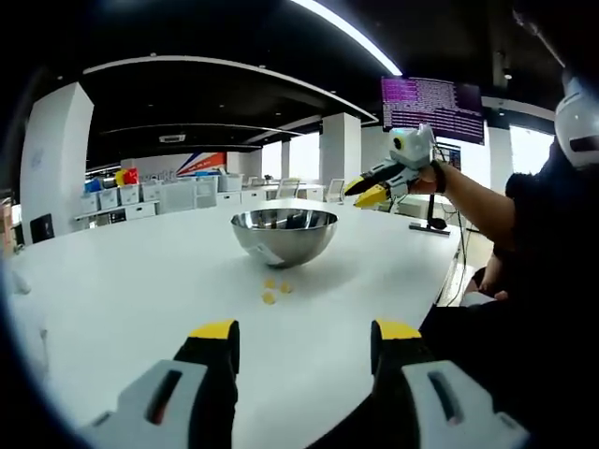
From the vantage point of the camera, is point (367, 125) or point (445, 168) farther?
point (367, 125)

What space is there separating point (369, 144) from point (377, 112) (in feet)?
3.081

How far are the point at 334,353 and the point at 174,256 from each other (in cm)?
40.5

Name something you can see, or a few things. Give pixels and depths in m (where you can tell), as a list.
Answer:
- white table [122,290]
- wall screen [432,105]: 0.741 m
- banner [200,163]: 6.075 m

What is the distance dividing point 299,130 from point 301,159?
2.942 feet

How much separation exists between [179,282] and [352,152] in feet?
15.669

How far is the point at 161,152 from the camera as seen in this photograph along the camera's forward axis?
18.016 ft

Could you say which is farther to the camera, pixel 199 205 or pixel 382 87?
pixel 199 205

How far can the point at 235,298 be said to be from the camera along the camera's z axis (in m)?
0.258

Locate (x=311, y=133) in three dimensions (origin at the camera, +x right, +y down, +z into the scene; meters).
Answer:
(0.128, -2.764, 5.297)

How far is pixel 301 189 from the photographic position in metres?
3.346

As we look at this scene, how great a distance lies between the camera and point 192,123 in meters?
4.070

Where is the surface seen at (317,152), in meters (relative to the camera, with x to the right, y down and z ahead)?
(0.311, -2.133, 5.322)

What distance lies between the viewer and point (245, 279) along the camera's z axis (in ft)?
1.036

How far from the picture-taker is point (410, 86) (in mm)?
760

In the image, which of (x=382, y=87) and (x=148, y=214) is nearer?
(x=382, y=87)

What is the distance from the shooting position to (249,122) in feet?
15.814

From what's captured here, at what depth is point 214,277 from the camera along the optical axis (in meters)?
0.314
